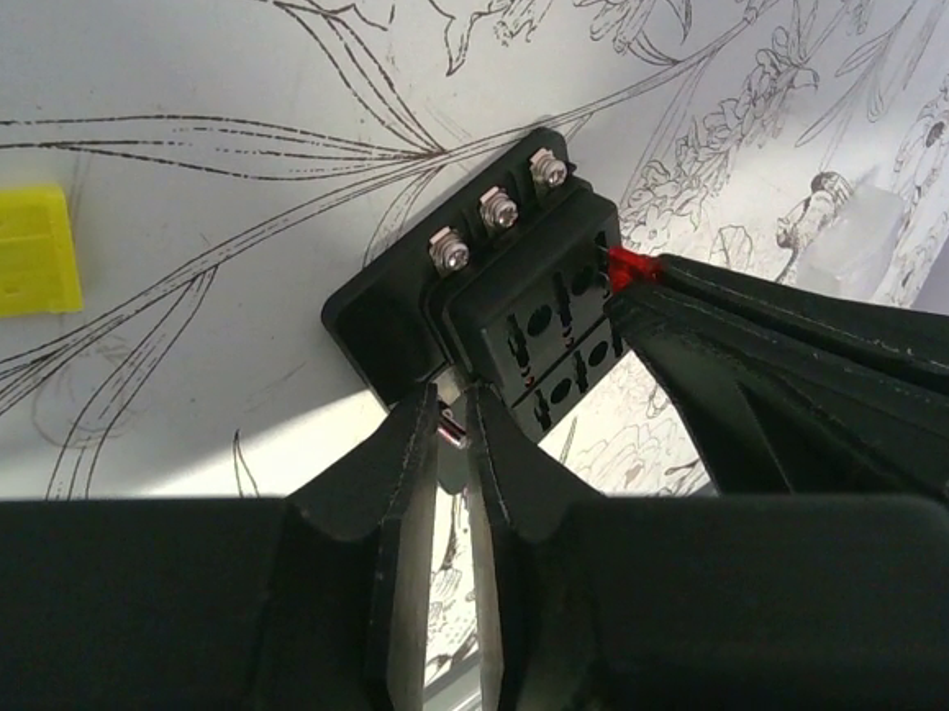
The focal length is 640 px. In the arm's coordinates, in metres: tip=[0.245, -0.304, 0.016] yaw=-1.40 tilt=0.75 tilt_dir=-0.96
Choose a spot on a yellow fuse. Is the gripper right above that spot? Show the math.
Yellow fuse: pixel (17, 228)
Where the gripper would land: (399, 372)
Error right in the image: about -0.064 m
Error up in the image: about 0.060 m
Image right, in the arm's axes = (cos(yaw), sin(yaw)) = (cos(-1.40), sin(-1.40)) = (0.170, -0.985)
Image up, in the arm's axes = (-sin(yaw), cos(yaw)) = (0.985, 0.170)
Move = error right * image right + error up * image up = -0.064 * (0.170, -0.985) + 0.060 * (0.985, 0.170) = (0.048, 0.073) m
Goal = tip + move = (0.245, -0.304) + (0.048, 0.073) = (0.293, -0.231) m
Length of the move = sqrt(0.048^2 + 0.073^2) = 0.087 m
Lined up (within 0.02 m)? 0.087 >= 0.02, so no
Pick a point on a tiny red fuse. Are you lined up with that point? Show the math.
Tiny red fuse: pixel (628, 267)
Where the gripper would land: (399, 372)
Error right in the image: about 0.045 m
Error up in the image: about 0.026 m
Image right, in the arm's axes = (cos(yaw), sin(yaw)) = (cos(-1.40), sin(-1.40)) = (0.170, -0.985)
Image up, in the arm's axes = (-sin(yaw), cos(yaw)) = (0.985, 0.170)
Move = error right * image right + error up * image up = 0.045 * (0.170, -0.985) + 0.026 * (0.985, 0.170) = (0.033, -0.040) m
Goal = tip + move = (0.245, -0.304) + (0.033, -0.040) = (0.278, -0.344) m
Length of the move = sqrt(0.033^2 + (-0.040)^2) = 0.052 m
Lined up (within 0.02 m)? 0.052 >= 0.02, so no
